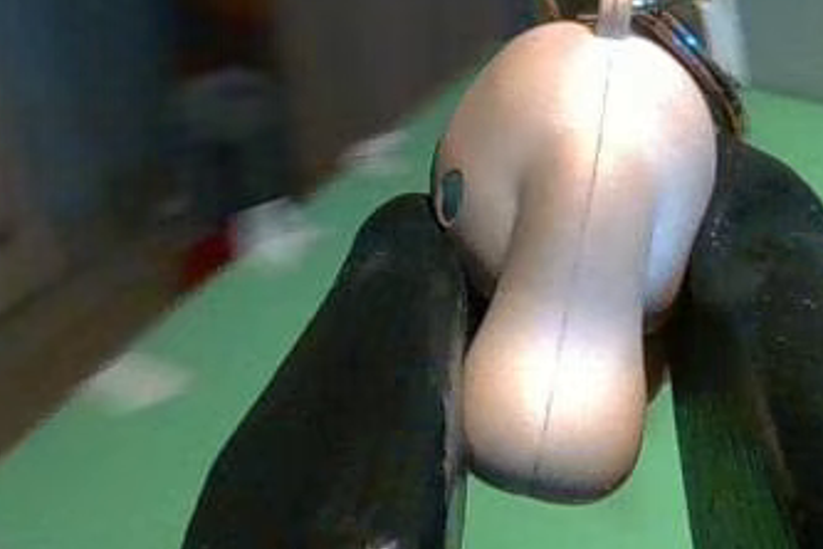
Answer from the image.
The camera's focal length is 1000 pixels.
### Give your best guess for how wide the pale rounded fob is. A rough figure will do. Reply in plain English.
About 0.02 meters, judging by the image.

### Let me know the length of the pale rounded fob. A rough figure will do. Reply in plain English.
It comes to about 0.04 meters.

